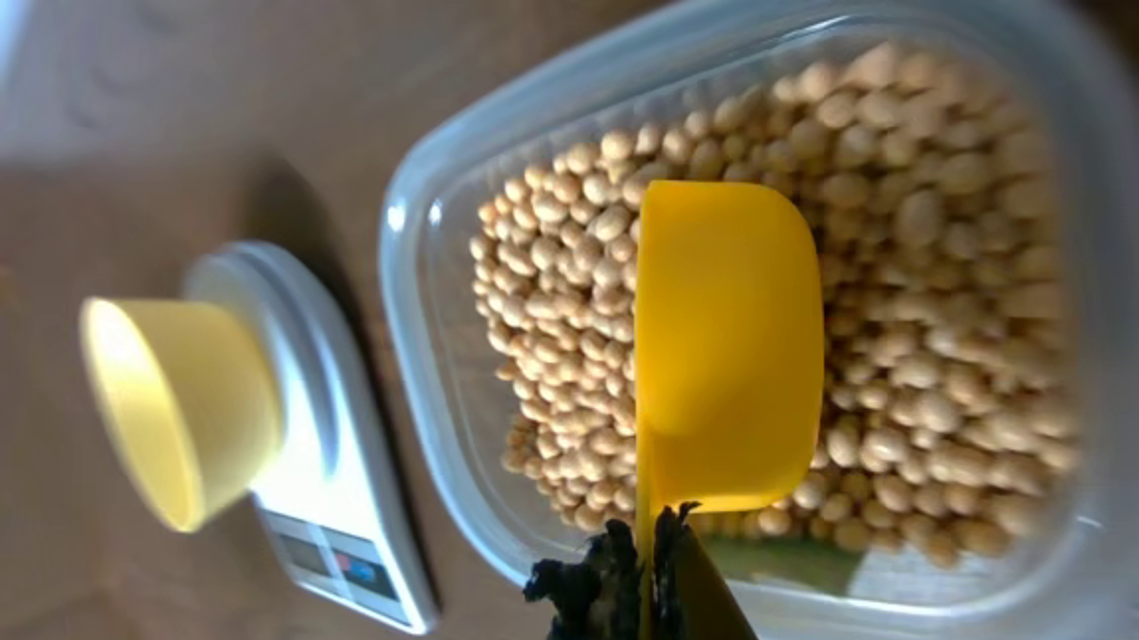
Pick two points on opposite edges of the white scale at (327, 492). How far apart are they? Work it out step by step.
Real size ≈ 21.9 cm
Edges: (244, 245), (371, 616)
Size in the image = √((371 − 244)² + (616 − 245)²) = 392 px
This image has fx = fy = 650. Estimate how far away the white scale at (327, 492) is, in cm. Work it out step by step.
Depth = focal length × real size / size in the image = 650 × 21.9 / 392 = 36.3 cm
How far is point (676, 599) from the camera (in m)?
0.07
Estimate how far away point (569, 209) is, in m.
0.16
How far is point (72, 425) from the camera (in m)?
0.84
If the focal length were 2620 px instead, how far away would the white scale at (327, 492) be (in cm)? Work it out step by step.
Depth = focal length × real size / size in the image = 2620 × 21.9 / 392 = 146.4 cm
